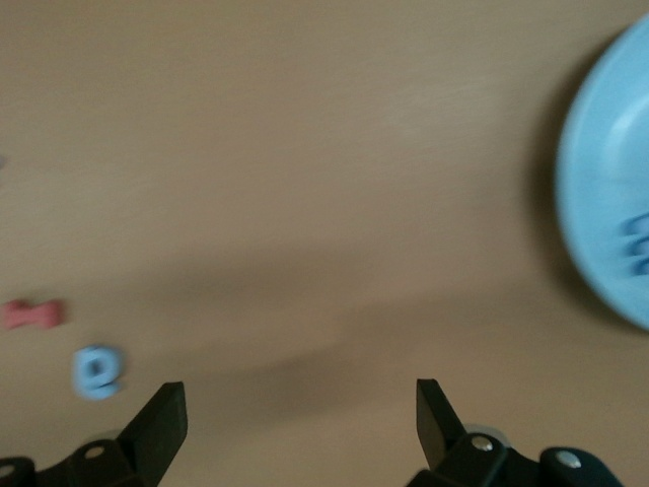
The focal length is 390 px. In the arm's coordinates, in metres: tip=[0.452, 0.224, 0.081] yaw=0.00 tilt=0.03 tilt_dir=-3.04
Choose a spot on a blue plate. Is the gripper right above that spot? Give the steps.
Blue plate: at (602, 166)
Spot straight below the gripper: (312, 322)
Gap right in the image ~ 0.176 m
Gap up in the image ~ 0.095 m
Image right, in the arm's axes = (cos(yaw), sin(yaw)) = (cos(0.00), sin(0.00)) = (1.000, 0.000)
Image up, in the arm's axes = (-sin(yaw), cos(yaw)) = (0.000, 1.000)
Move = gap right * image right + gap up * image up = 0.176 * (1.000, 0.000) + 0.095 * (0.000, 1.000) = (0.176, 0.095) m
Goal = tip + move = (0.452, 0.224) + (0.176, 0.095) = (0.628, 0.319) m
Length of the move = sqrt(0.176**2 + 0.095**2) = 0.200 m
Lined up (within 0.02 m)? 0.200 >= 0.02, so no
